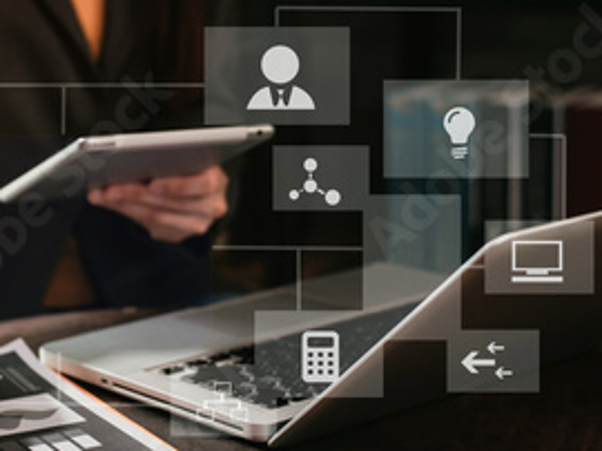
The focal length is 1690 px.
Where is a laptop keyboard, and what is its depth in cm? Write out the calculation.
Pixel: (282, 362)
Endpoints: (157, 371), (418, 304)
Size in the image = sqrt((418 - 157)^2 + (371 - 304)^2) = 269 px
Real size: about 16.7 cm
Depth = focal length * real size / size in the image = 1690 * 16.7 / 269 = 104.9 cm
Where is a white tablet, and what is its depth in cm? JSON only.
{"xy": [132, 159], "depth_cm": 112.0}
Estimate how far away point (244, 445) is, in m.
0.969
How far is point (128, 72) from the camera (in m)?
1.490
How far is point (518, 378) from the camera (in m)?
1.088
